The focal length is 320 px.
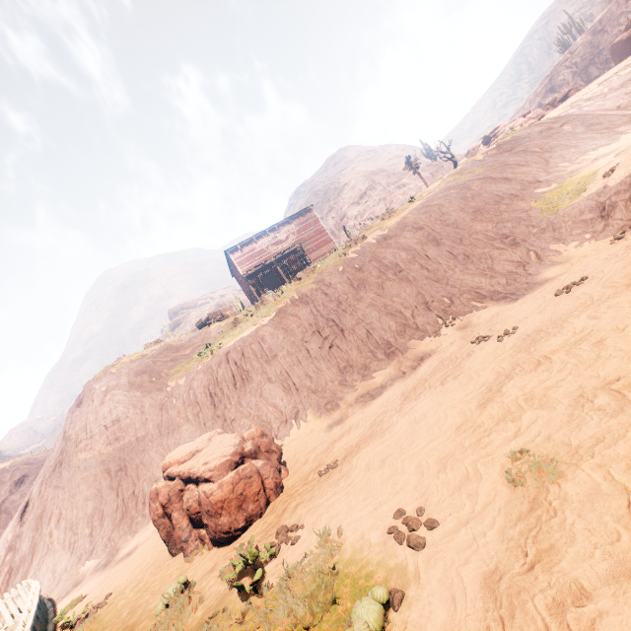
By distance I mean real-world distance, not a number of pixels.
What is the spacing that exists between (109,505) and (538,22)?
116389 mm

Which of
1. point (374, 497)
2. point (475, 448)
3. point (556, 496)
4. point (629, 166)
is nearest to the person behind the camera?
point (556, 496)

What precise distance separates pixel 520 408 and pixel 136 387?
17.7m

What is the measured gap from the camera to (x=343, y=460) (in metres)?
6.82

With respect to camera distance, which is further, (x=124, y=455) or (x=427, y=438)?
(x=124, y=455)

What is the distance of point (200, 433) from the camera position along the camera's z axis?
13320 mm

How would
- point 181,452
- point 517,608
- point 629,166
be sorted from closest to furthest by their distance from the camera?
1. point 517,608
2. point 181,452
3. point 629,166

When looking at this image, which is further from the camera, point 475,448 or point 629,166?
point 629,166

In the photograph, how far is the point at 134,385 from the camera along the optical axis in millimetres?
17062

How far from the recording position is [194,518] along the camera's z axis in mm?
7027

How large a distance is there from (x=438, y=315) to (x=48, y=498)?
65.9 feet

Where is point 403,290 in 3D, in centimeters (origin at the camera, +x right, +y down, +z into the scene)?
(375, -107, 1339)

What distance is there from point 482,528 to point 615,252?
29.9 feet

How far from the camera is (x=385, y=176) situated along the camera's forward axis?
57.6m

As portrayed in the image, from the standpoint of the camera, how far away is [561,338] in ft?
19.1

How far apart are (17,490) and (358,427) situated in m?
43.4

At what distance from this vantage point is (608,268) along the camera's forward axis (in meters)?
7.40

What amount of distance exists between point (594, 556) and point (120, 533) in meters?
14.9

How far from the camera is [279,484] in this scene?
286 inches

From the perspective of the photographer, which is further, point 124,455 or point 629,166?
point 124,455

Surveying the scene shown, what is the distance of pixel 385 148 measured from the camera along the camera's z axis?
226 ft

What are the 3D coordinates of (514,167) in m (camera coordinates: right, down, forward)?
(10.35, -7.73, 16.44)

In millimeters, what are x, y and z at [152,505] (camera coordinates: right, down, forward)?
(-4053, 4714, 7836)
